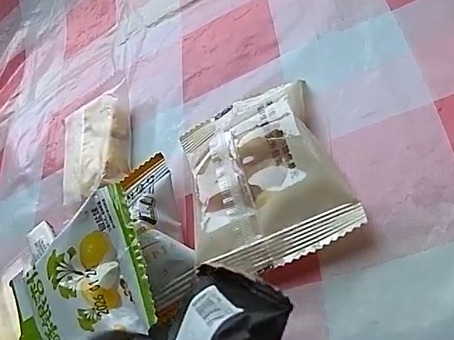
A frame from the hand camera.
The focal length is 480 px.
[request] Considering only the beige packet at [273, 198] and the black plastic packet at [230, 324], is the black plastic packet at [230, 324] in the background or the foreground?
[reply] the foreground
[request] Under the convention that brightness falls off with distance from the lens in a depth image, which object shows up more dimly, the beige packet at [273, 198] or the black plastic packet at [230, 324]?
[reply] the beige packet
